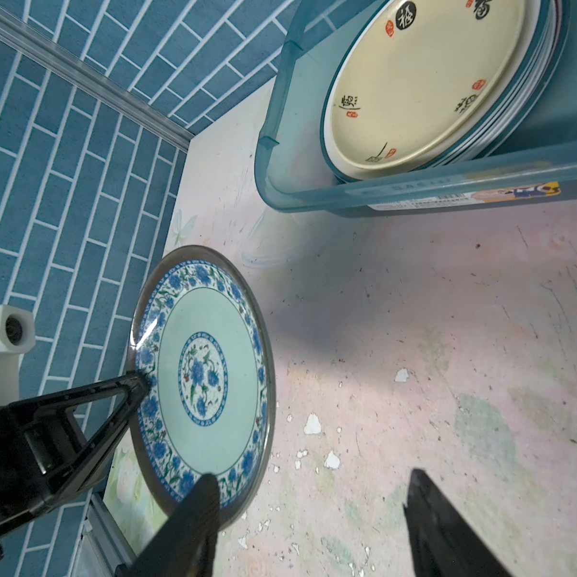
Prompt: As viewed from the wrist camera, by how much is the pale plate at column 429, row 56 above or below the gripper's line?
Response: up by 13.4 centimeters

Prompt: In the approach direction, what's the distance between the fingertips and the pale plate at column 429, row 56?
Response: 25.4 centimeters

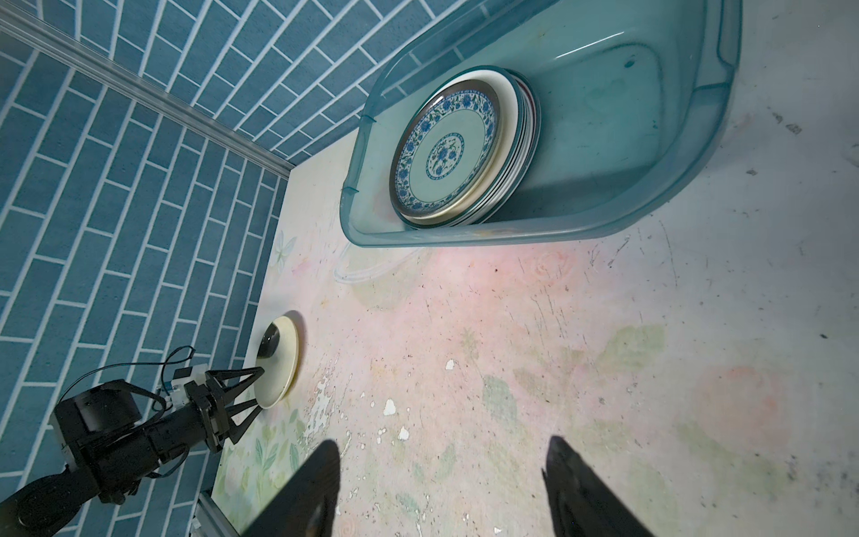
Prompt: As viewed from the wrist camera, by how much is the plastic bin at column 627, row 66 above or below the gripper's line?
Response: up by 12.7 centimeters

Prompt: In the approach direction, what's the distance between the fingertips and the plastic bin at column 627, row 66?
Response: 27.7 centimeters

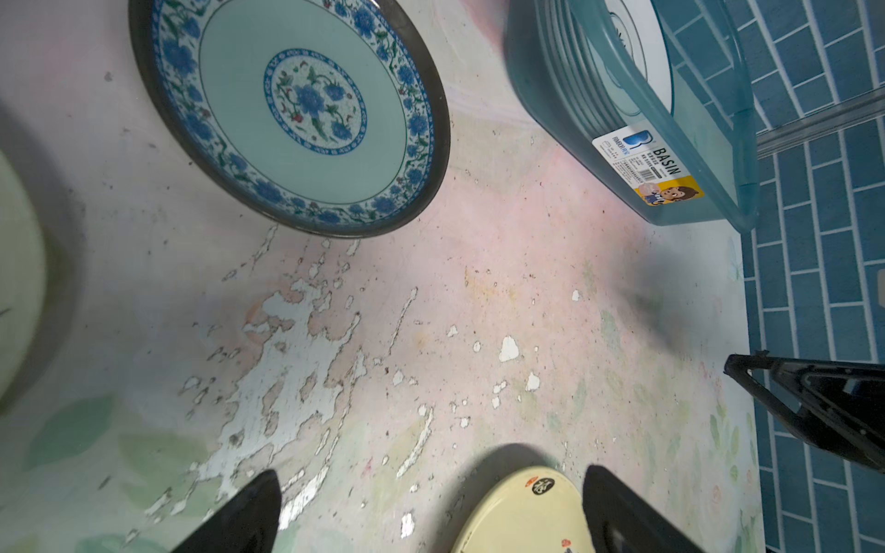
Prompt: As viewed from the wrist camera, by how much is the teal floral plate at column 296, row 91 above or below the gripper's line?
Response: up by 10.5 centimeters

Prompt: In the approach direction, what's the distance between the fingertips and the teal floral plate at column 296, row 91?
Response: 13.3 centimeters

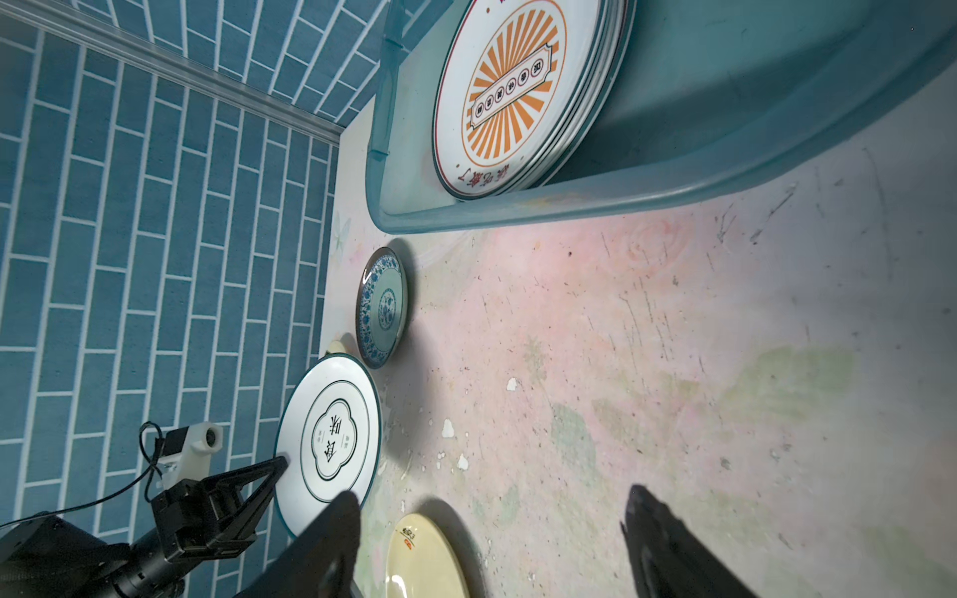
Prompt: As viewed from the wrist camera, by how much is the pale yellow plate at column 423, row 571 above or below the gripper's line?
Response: down by 28.9 centimeters

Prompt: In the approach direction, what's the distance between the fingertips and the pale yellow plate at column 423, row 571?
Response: 13.3 centimeters

